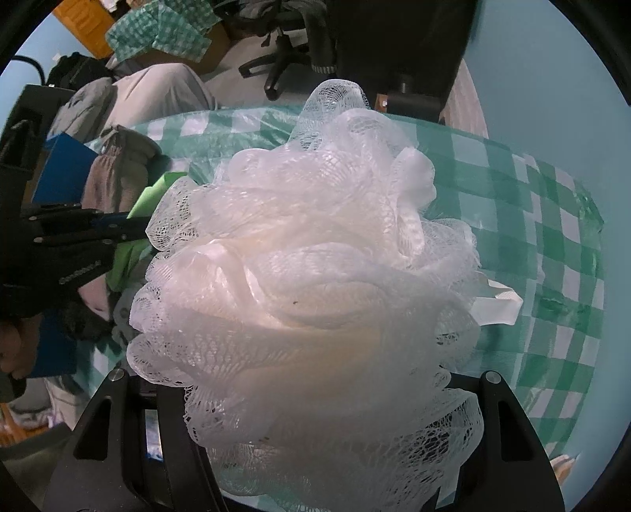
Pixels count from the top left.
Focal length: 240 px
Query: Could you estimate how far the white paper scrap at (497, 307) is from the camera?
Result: about 5.1 inches
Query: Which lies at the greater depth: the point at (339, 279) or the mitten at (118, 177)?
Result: the mitten at (118, 177)
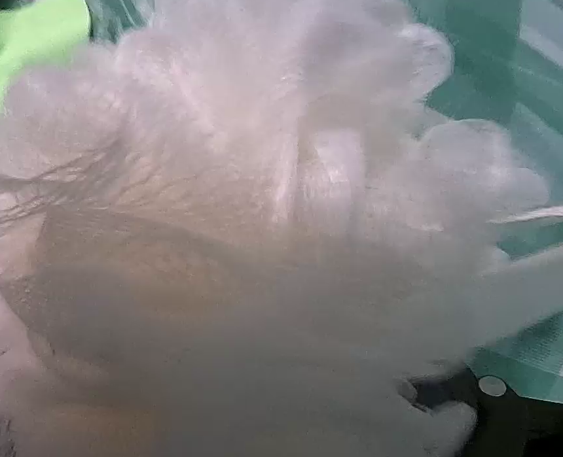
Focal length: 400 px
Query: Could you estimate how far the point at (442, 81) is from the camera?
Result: about 5.0 inches
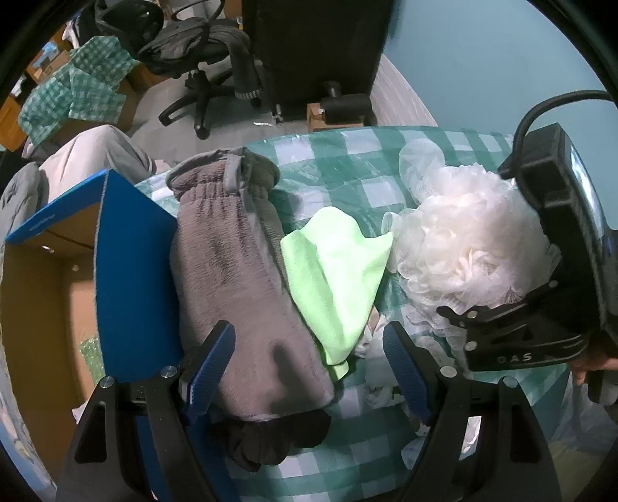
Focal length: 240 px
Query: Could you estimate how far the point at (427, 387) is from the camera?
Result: about 2.5 inches
